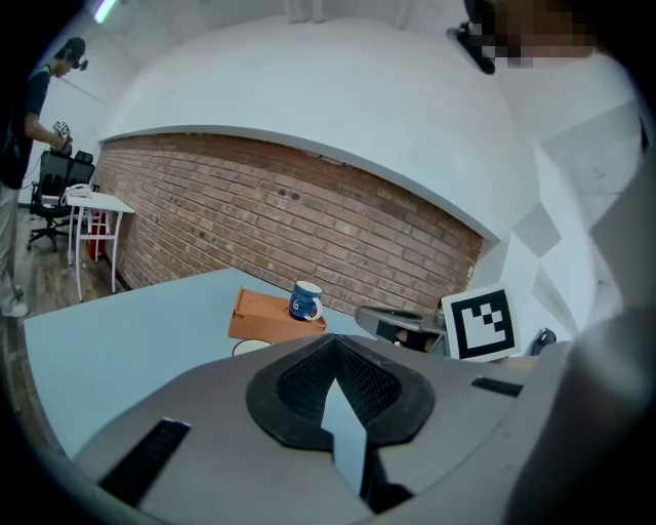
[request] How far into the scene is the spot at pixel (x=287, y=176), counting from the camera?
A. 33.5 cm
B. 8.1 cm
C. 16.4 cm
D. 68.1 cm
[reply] D
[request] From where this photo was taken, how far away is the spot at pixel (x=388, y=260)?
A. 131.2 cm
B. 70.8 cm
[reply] B
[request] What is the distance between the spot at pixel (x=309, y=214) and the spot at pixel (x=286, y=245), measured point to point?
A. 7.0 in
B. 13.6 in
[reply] A
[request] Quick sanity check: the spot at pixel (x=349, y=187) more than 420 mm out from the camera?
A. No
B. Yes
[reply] B
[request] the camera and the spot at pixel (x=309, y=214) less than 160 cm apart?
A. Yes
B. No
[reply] A
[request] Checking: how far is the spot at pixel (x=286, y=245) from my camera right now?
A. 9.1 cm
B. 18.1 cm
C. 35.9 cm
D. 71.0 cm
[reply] D
